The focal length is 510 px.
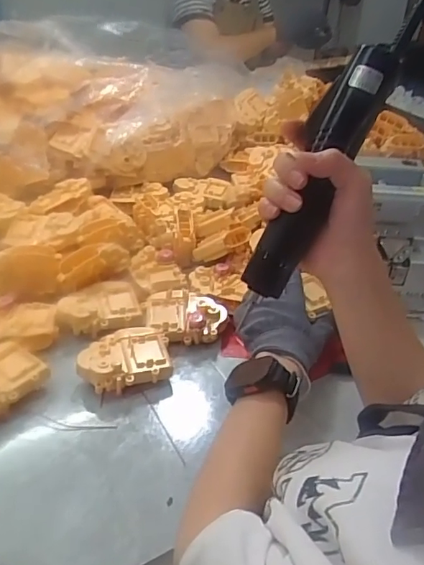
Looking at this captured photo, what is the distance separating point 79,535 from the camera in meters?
0.431

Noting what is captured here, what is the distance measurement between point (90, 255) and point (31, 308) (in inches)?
3.73

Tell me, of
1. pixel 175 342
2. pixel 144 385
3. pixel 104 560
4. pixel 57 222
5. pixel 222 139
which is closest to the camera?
pixel 104 560

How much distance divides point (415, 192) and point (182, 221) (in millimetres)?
312

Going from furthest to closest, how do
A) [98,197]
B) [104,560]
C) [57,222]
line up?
[98,197] > [57,222] > [104,560]

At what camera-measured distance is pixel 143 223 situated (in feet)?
2.479

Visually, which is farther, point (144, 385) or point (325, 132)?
point (144, 385)

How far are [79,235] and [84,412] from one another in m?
0.253

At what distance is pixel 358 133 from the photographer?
0.380 metres

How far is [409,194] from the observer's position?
66.0 cm

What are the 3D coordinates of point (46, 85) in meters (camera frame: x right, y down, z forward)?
(-0.284, -0.339, 0.886)

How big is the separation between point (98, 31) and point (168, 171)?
262mm

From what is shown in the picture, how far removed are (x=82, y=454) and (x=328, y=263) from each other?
0.295 metres

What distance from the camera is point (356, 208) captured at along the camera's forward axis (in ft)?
1.228

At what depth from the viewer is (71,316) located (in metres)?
0.601

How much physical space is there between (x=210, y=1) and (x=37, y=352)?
1.336 meters

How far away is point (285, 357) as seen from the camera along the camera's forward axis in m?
0.493

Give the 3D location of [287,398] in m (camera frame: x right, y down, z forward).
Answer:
(0.066, 0.101, 0.448)

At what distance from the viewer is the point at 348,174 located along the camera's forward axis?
364mm

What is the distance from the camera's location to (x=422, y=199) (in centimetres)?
65.9

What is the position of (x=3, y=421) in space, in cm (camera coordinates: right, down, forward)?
(-20.4, 13.6, 50.4)

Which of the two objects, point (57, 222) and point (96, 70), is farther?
point (96, 70)

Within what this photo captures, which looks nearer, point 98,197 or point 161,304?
point 161,304
